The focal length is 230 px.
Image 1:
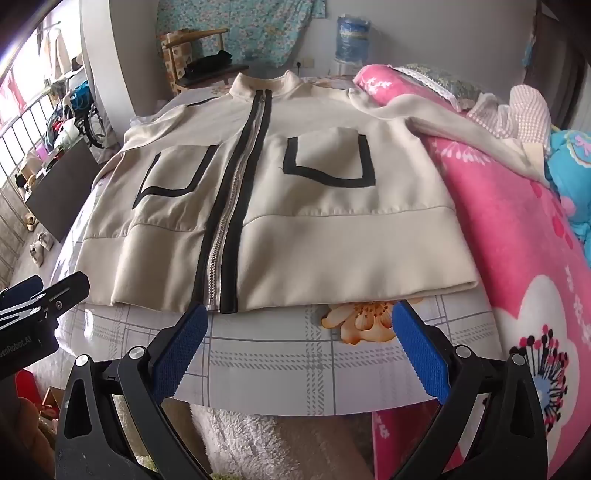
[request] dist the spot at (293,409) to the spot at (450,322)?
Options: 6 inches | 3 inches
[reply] 6 inches
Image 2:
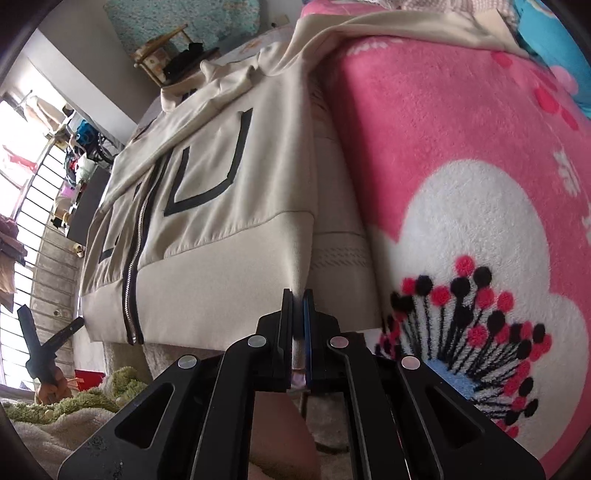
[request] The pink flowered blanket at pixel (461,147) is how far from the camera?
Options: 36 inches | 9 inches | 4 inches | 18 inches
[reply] 4 inches
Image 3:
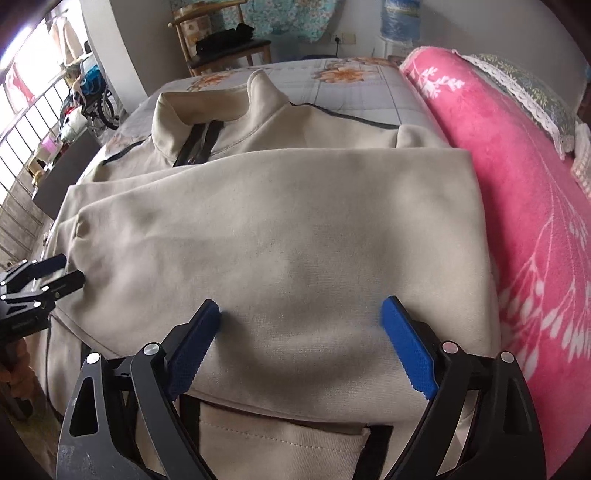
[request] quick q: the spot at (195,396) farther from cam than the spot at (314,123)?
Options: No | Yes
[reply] No
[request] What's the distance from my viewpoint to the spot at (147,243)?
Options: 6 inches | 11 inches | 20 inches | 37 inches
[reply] 6 inches
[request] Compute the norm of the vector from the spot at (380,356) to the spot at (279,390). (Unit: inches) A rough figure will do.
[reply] 2 inches.
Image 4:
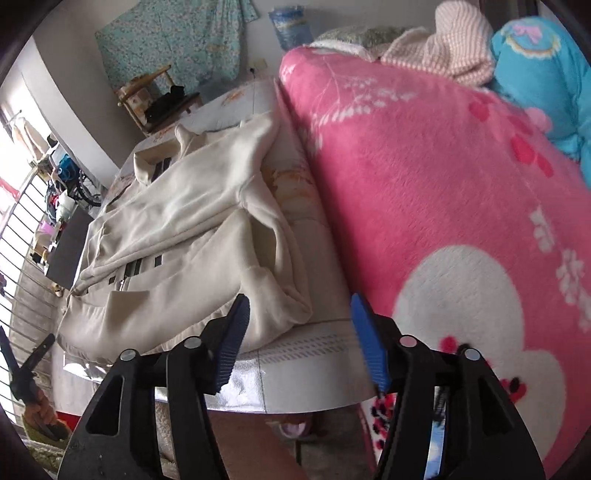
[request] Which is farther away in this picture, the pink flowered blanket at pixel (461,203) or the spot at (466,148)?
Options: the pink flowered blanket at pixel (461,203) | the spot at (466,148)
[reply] the spot at (466,148)
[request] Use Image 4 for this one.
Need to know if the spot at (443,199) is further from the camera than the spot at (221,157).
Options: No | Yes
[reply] No
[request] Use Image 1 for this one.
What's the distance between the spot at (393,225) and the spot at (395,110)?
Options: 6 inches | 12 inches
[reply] 12 inches
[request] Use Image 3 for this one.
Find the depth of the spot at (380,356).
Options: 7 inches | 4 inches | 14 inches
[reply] 4 inches
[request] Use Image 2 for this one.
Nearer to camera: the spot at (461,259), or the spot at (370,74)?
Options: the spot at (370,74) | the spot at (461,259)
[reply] the spot at (461,259)
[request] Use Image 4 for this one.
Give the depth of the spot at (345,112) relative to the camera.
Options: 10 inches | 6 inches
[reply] 10 inches
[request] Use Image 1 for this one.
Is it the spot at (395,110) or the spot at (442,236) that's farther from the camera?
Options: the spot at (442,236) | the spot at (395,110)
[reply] the spot at (395,110)
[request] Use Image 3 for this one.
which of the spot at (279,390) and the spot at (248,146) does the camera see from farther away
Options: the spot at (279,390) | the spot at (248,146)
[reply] the spot at (248,146)
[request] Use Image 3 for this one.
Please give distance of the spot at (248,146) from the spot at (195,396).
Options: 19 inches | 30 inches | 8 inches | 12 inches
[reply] 8 inches
